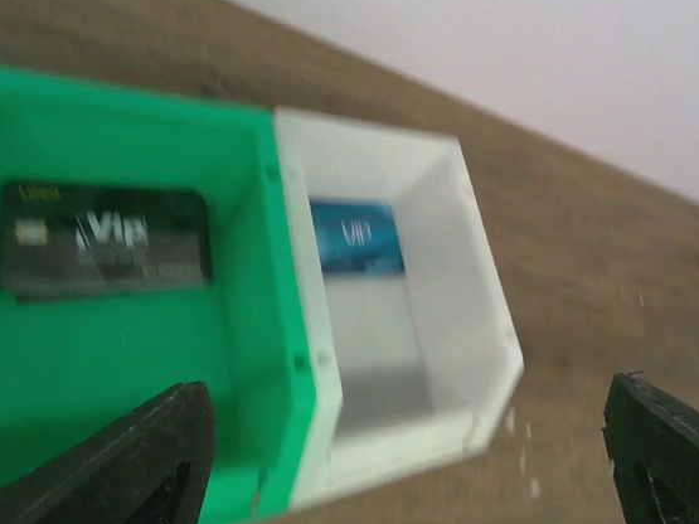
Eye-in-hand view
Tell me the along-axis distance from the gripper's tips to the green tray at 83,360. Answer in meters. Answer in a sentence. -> Ignoring sideways offset, the green tray at 83,360 is ahead of the fingertips along the approach axis by 0.107 m.
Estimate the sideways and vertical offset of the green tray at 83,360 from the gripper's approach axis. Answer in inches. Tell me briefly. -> The gripper should go 5.9 in left and 3.1 in down.
